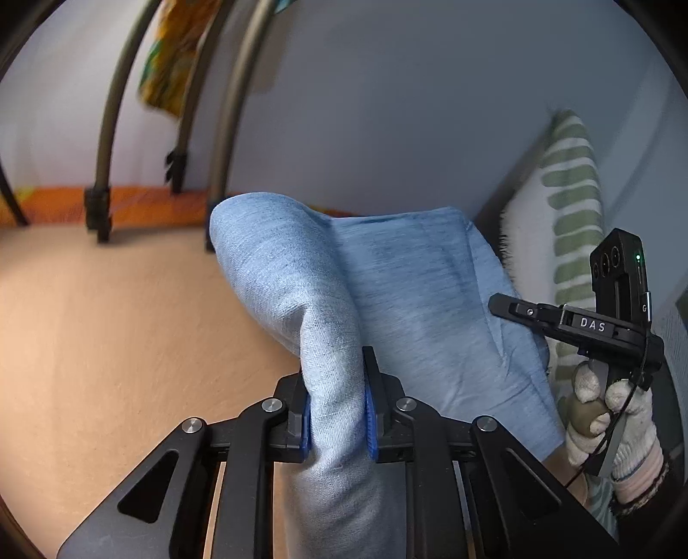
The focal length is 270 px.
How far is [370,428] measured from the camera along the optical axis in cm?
7.6

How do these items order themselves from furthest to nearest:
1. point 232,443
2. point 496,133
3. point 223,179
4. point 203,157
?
point 496,133
point 203,157
point 223,179
point 232,443

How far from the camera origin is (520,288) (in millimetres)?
362

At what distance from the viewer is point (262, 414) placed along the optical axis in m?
0.07

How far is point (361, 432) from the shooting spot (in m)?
0.08

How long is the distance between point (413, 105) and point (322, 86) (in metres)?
0.11

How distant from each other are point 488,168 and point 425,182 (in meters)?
0.13

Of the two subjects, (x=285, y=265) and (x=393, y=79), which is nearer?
(x=285, y=265)

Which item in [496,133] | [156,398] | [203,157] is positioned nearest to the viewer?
[156,398]

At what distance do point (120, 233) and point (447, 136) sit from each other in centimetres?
39.1

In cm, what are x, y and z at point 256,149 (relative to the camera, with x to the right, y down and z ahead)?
(-8.9, -14.4, 24.3)

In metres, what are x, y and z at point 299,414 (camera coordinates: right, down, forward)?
(-0.013, 0.041, 0.076)

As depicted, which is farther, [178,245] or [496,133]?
[496,133]

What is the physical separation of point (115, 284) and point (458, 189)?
18.11 inches

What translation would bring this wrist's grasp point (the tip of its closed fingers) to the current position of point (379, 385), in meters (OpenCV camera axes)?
(0.014, 0.001, -0.039)

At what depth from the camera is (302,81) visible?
199mm

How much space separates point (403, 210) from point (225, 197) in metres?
0.29

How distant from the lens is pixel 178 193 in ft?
0.73

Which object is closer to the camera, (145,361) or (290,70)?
(145,361)

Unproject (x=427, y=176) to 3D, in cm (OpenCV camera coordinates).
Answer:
(12.7, -16.0, 34.6)

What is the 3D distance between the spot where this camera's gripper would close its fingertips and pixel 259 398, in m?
0.06

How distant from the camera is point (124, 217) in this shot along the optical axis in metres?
0.17

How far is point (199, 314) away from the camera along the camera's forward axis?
0.16 metres

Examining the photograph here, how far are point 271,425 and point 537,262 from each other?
439mm

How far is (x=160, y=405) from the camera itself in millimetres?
110

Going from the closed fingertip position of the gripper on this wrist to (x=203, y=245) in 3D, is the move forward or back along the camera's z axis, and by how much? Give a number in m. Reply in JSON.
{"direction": "forward", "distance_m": 0.070}

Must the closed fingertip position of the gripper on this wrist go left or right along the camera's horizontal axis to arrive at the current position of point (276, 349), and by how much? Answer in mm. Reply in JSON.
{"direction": "left", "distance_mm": 42}
